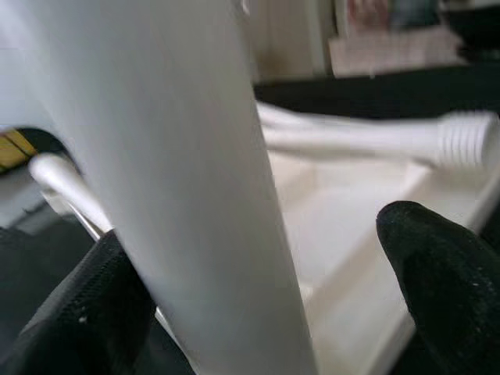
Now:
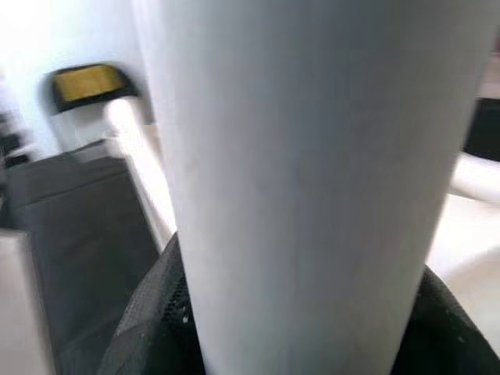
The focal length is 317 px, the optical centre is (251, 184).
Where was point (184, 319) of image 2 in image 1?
on the gripper
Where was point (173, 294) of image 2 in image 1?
on the gripper
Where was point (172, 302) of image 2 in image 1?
on the gripper
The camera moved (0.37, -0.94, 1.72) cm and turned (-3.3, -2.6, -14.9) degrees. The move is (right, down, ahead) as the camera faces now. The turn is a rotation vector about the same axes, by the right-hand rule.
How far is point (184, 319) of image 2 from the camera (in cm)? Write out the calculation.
In image 1: it moves with the camera, so can't triangulate
Estimated depth ~ 6.2 cm
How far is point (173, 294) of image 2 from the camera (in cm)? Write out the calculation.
In image 1: it moves with the camera, so can't triangulate
Estimated depth ~ 6.3 cm
